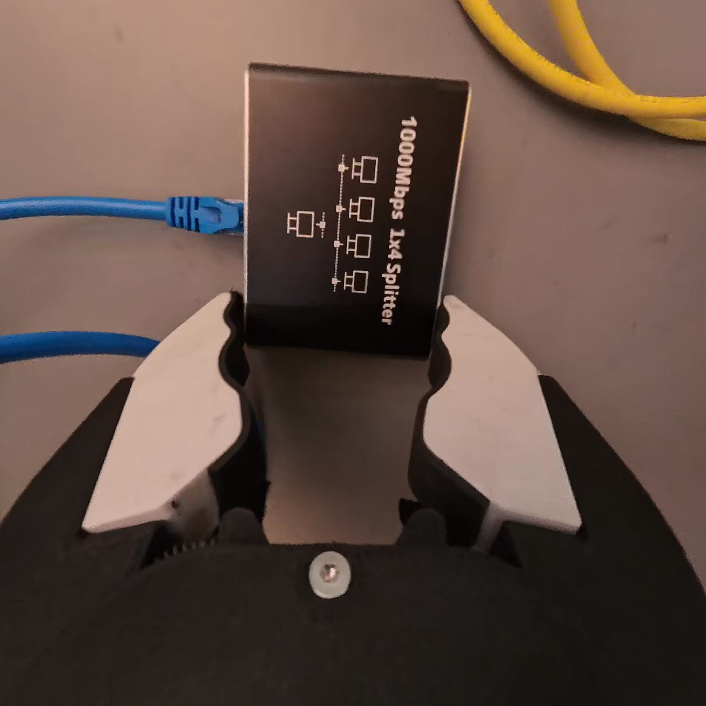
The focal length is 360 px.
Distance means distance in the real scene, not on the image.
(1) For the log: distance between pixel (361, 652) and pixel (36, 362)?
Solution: As the crow flies, pixel (361, 652) to pixel (36, 362) is 16.8 centimeters.
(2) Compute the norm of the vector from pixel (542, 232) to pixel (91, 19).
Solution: Measured point to point, pixel (542, 232) and pixel (91, 19) are 17.1 centimeters apart.
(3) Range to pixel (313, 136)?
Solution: The image puts pixel (313, 136) at a depth of 9.4 centimeters.
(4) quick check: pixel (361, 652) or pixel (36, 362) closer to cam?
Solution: Of pixel (361, 652) and pixel (36, 362), the lower depth value goes to pixel (361, 652).
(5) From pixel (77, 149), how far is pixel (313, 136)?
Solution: Pixel (77, 149) and pixel (313, 136) are 9.1 centimeters apart.
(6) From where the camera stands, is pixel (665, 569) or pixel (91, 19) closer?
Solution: In the comparison between pixel (665, 569) and pixel (91, 19), the closer to the camera is pixel (665, 569).
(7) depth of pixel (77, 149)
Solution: Pixel (77, 149) sits 11.9 centimeters from the camera.
